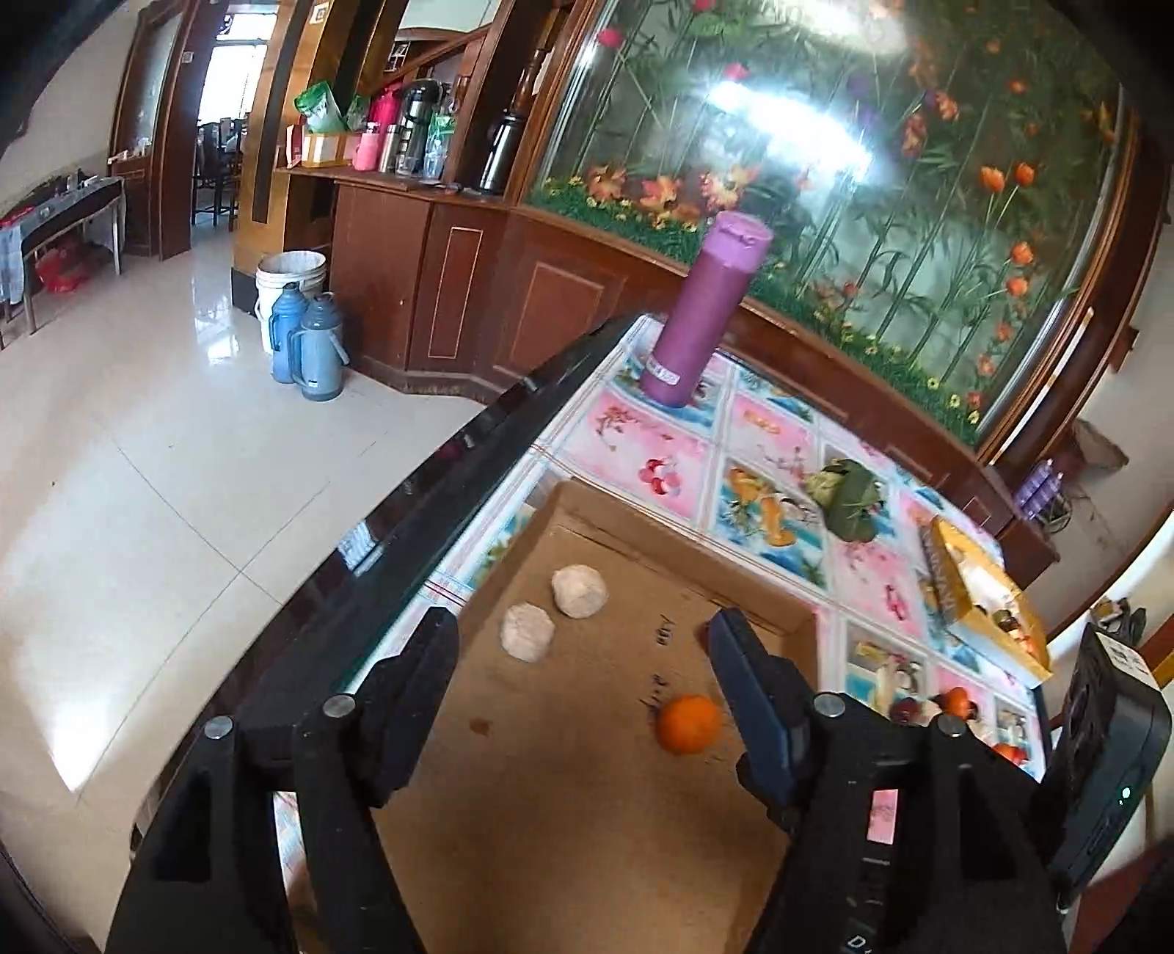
**Question:** What depth does the camera see the tan rough-skinned ball at pixel x=580, y=591 at (inches)? Leave out the unit.
**Answer:** 9.8

**Question:** The tan rough-skinned ball at pixel x=580, y=591 less wide than 0.6 inches? Answer yes or no.
**Answer:** no

**Question:** Distance of the cardboard tray at pixel x=544, y=826 from the lens (inches)? Leave out the unit.
**Answer:** 6.7

**Question:** Which has more distance from the camera: the purple bottle at pixel x=735, y=243 or the white bucket at pixel x=279, y=269?
**Answer:** white bucket

